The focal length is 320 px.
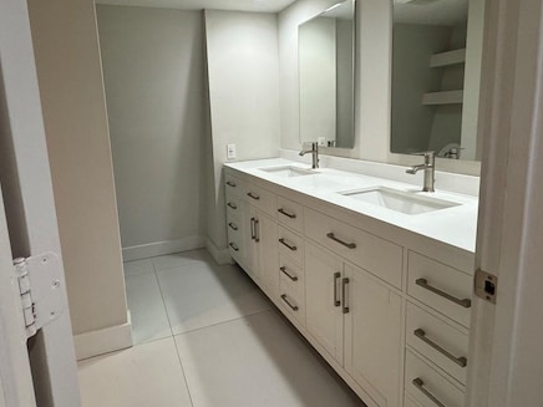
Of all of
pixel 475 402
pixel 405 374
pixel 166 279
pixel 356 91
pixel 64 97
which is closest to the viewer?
pixel 475 402

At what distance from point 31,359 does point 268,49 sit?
282 centimetres

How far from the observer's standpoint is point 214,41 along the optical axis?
98.7 inches

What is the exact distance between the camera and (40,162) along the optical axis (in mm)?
358

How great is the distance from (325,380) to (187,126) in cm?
215

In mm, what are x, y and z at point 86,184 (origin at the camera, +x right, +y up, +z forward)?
(-1019, 105, 1652)

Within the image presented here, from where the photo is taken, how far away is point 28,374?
0.37m

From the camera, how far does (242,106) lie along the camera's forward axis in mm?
2735

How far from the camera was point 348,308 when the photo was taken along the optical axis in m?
1.47

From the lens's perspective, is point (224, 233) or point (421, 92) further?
point (224, 233)

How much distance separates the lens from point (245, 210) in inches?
94.5

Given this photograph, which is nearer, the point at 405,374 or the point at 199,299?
the point at 405,374

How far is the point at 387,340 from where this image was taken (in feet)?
4.25

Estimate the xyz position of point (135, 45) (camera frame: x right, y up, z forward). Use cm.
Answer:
(-113, 131, 242)

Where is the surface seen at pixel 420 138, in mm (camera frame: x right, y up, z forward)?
(746, 347, 1753)

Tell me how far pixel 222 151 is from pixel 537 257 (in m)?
2.33

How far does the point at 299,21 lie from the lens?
7.95 ft

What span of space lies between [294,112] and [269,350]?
177 centimetres

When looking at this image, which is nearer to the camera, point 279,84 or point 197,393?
point 197,393

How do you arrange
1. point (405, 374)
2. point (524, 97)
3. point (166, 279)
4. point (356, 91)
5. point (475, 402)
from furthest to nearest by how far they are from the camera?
point (166, 279) → point (356, 91) → point (405, 374) → point (475, 402) → point (524, 97)

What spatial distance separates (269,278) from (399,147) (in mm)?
1114

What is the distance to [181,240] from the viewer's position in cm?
306

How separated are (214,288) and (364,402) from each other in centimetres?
127
